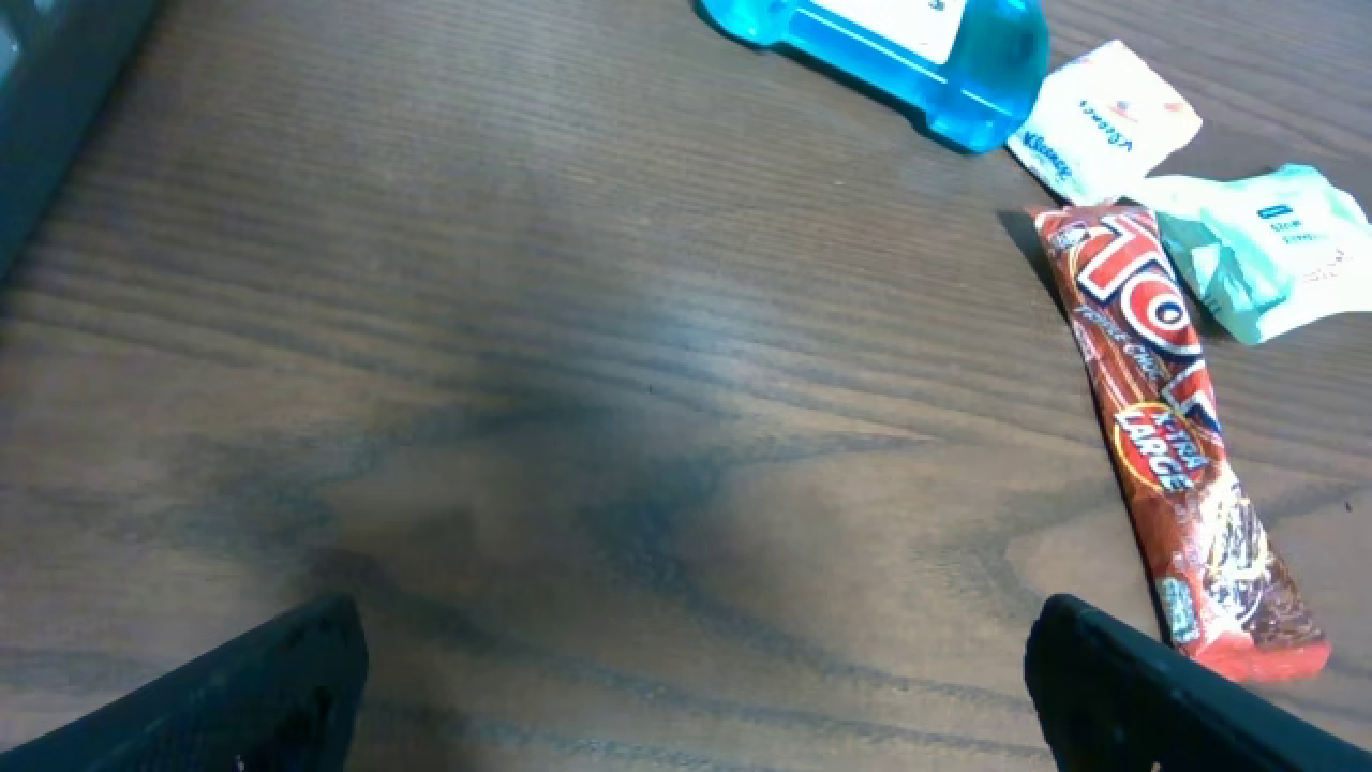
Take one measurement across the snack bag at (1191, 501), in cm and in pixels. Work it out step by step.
True span ≈ 16.7 cm
Edges: (1072, 209), (1265, 681)
Span in the image = √((1265 − 1072)² + (681 − 209)²) = 510 px
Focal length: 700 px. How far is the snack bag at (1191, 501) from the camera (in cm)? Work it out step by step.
Distance from the camera = focal length × true span / span in the image = 700 × 16.7 / 510 = 22.9 cm
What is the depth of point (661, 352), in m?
0.210
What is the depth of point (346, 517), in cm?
17.1
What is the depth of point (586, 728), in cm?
16.8
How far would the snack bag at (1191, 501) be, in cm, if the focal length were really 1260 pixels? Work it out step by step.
Distance from the camera = focal length × true span / span in the image = 1260 × 16.7 / 510 = 41.3 cm
